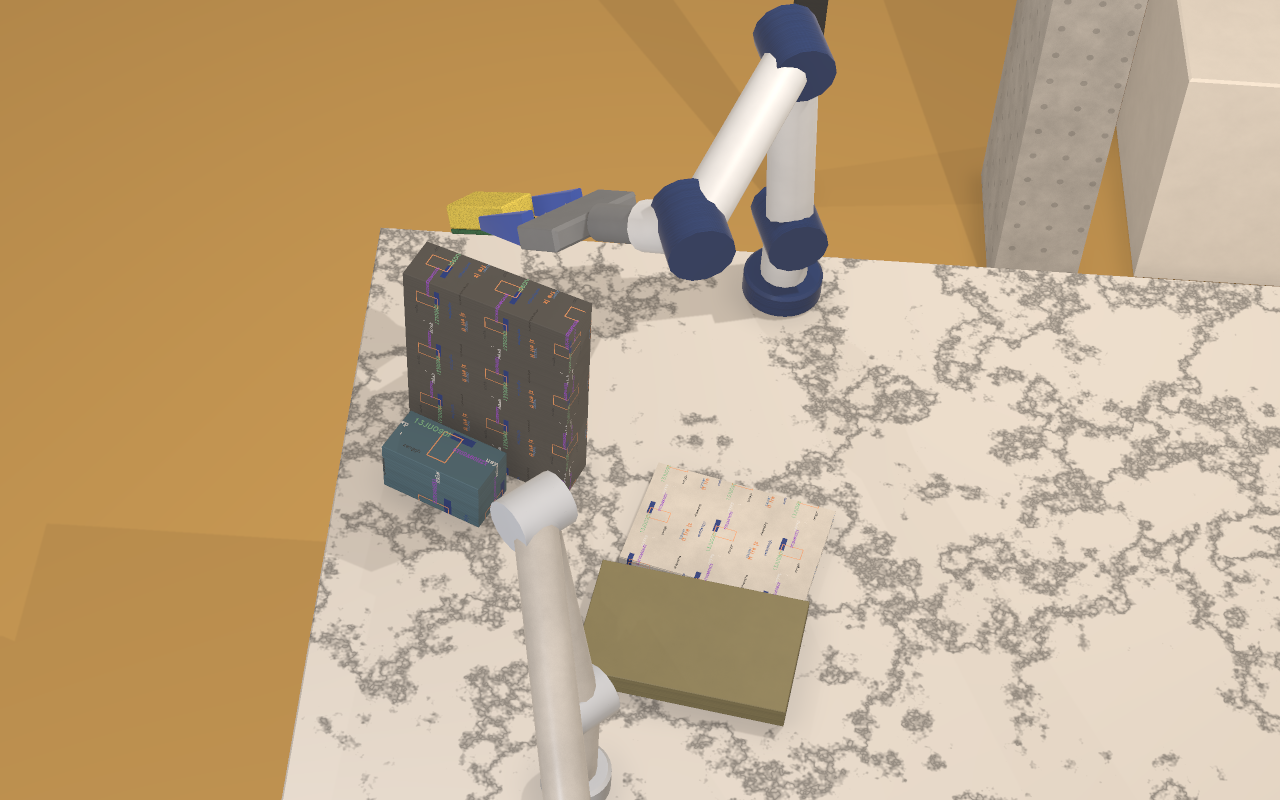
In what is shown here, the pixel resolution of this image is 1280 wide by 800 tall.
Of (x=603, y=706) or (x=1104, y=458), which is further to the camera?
(x=1104, y=458)

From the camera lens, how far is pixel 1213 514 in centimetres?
281.5

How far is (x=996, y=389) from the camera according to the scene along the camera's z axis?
292.9 cm

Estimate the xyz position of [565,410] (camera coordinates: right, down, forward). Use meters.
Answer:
(-0.083, 0.012, 2.673)

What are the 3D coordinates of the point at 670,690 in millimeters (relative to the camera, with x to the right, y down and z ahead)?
(33, 315, 2592)

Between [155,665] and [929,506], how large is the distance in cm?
121.8

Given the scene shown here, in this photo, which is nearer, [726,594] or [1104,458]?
[726,594]

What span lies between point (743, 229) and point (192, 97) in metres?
0.999

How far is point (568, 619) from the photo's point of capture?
7.375ft

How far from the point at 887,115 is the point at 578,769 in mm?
2246

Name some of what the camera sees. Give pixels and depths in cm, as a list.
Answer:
- book [727,534]: 275.3 cm

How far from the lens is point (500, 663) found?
8.648 feet

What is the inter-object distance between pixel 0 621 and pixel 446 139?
119.2 centimetres

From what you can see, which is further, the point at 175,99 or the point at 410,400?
the point at 175,99

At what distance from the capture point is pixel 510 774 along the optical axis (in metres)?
2.544

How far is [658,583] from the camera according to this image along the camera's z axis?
105.53 inches

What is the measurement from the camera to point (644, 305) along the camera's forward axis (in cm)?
299.7

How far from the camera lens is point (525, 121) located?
13.709ft
